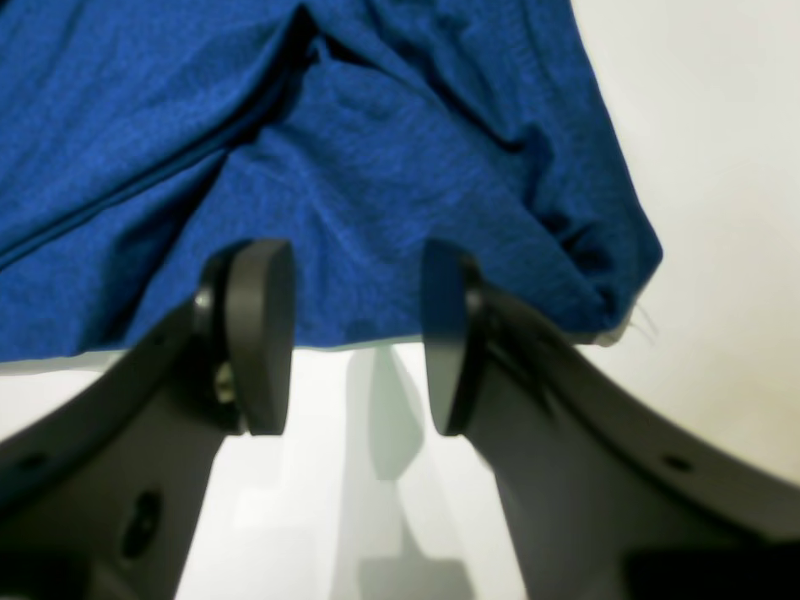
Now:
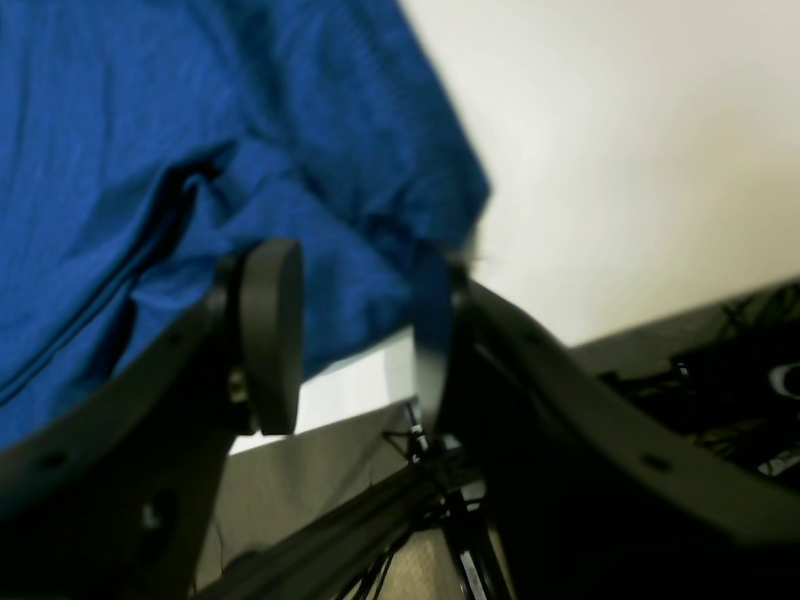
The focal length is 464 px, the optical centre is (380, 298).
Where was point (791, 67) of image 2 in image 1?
out of view
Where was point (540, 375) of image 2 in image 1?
on the gripper
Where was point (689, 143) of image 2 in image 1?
out of view
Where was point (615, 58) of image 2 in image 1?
out of view
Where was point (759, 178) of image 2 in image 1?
out of view
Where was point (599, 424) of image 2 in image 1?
on the gripper
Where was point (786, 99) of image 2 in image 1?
out of view
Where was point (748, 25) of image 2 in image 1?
out of view
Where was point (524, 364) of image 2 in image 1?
on the gripper
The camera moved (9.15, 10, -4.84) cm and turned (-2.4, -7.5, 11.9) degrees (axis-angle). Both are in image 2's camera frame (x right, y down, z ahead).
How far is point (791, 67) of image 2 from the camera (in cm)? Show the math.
Same point in image 1: out of view, so can't triangulate
Depth by eye ≈ 10.9 cm
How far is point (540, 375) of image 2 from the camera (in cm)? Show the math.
Same point in image 1: it moves with the camera, so can't triangulate
Depth by eye ≈ 6.9 cm
